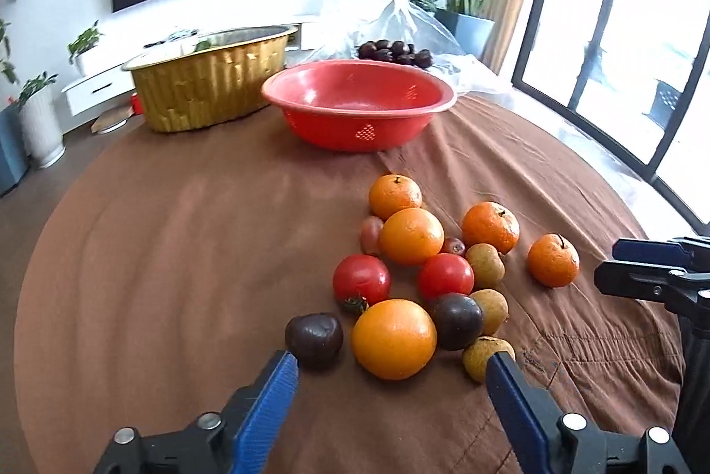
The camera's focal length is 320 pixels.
Determine whether the big orange located at [394, 339] is wider than 4 in.
no
Could you estimate how far the big orange located at [394, 339] is from the camera, in inches? Round it.
5 in
How much distance separates the camera from the brown tablecloth located at [168, 262], in inches? Round it.
7 in
